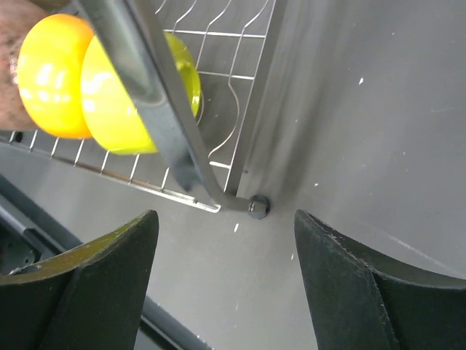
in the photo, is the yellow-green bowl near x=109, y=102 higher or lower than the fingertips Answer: higher
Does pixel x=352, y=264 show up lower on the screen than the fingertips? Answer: yes
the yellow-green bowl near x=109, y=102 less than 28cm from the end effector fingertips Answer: yes
